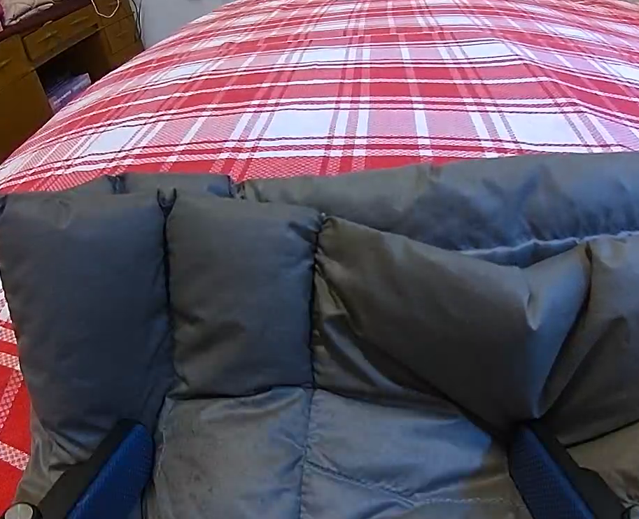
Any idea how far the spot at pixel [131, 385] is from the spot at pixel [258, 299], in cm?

4 centimeters

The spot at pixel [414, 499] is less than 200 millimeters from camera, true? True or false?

true

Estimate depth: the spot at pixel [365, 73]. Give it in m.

0.33 meters

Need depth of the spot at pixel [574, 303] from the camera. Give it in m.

0.09 meters

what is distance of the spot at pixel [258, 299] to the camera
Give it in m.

0.10 meters

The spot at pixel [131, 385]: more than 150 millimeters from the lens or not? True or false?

false

